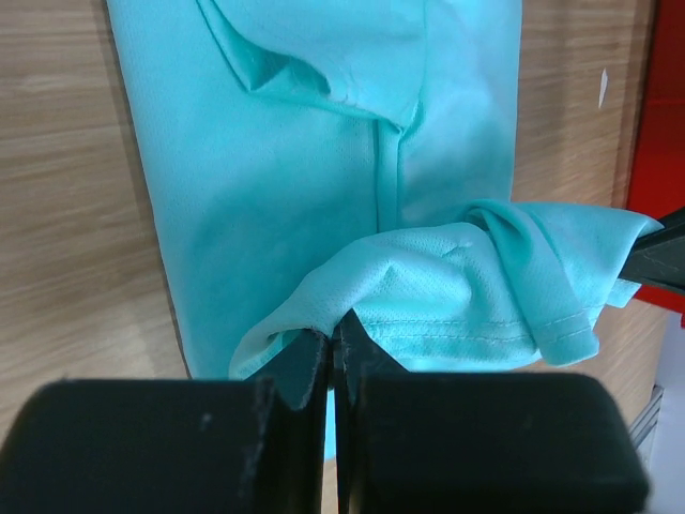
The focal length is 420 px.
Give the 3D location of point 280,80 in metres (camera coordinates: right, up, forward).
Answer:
(-0.024, 0.067, 0.157)

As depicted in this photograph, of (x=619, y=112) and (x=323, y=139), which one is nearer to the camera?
(x=323, y=139)

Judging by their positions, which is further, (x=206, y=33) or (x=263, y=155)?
(x=263, y=155)

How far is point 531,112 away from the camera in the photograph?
286mm

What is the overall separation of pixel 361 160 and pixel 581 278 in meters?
0.111

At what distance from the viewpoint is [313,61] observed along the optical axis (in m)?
0.152

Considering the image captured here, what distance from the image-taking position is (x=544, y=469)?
3.0cm

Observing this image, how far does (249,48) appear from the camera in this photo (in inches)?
6.03

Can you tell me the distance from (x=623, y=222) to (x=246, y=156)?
175 mm

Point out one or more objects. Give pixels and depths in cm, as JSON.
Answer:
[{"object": "t-shirt", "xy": [300, 193], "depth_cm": 18.1}]

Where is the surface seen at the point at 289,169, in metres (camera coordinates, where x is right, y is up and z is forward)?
(-0.023, 0.037, 0.176)

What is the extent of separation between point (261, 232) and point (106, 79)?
75 mm

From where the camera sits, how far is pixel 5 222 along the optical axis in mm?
129

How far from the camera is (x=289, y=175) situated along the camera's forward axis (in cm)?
17.7

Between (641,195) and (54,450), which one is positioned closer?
(54,450)

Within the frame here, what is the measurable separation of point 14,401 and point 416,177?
0.186 metres

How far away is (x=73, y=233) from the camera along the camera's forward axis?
14.0 cm

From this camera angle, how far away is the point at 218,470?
3.0cm
